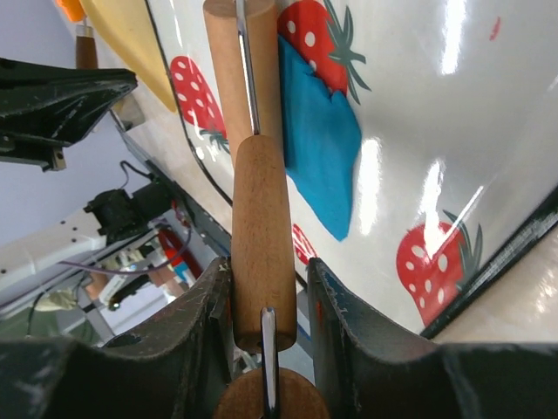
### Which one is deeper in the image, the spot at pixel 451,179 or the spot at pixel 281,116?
the spot at pixel 281,116

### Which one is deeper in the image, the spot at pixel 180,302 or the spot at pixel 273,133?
the spot at pixel 273,133

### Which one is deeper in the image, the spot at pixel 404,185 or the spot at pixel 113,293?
the spot at pixel 113,293

